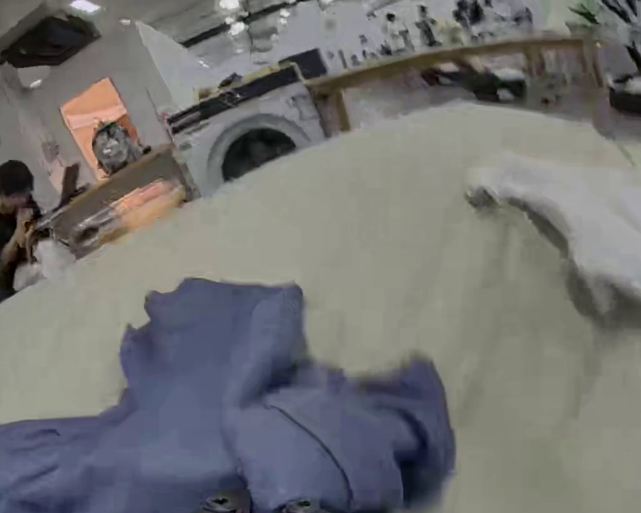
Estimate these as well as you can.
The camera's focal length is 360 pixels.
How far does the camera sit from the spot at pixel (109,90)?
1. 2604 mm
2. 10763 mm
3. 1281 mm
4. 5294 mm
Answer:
4
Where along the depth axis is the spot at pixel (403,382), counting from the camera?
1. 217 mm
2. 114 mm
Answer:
1
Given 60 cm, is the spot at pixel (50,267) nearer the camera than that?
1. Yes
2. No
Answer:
2
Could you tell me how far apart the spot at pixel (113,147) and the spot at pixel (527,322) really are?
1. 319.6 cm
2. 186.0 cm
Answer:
2
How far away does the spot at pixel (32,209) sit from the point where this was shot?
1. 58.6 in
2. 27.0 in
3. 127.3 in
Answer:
1
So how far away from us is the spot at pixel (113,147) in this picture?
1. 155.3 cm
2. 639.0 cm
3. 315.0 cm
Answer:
1
